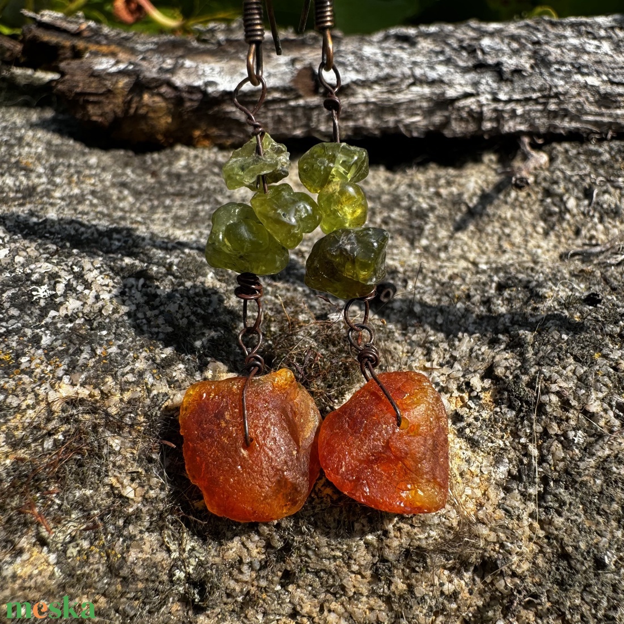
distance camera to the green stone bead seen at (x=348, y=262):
8.6cm
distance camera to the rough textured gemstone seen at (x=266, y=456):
8.4cm
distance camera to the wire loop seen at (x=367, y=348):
9.0cm
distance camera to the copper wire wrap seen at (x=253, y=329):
9.2cm
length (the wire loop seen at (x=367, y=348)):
1.4cm
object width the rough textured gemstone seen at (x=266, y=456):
1.5cm
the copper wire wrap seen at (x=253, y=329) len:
1.8cm
